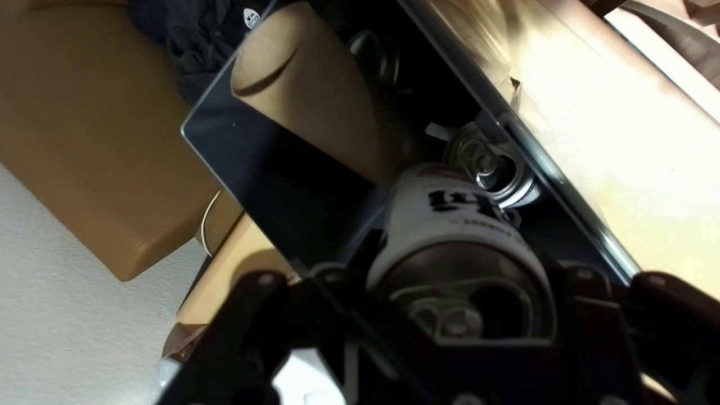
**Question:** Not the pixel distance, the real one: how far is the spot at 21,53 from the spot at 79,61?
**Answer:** about 9.3 cm

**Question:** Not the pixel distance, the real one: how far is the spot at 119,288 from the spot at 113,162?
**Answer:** about 25.9 cm

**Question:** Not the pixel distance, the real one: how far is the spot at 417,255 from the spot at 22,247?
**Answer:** about 93.3 cm

